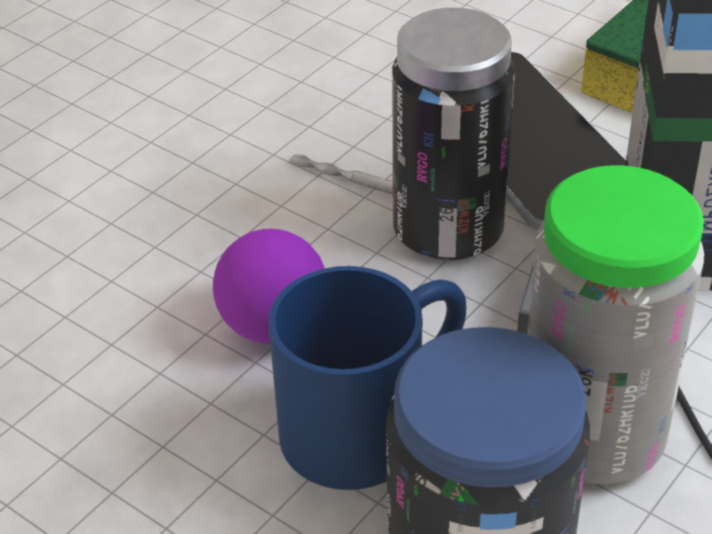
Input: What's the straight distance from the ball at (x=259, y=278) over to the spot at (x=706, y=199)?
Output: 22.7 cm.
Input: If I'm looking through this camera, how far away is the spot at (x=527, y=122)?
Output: 83.1 cm.
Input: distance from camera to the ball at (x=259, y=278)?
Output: 67.0 cm.
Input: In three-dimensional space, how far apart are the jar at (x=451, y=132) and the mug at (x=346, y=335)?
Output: 11.6 cm.
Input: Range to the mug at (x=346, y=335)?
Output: 66.2 cm.
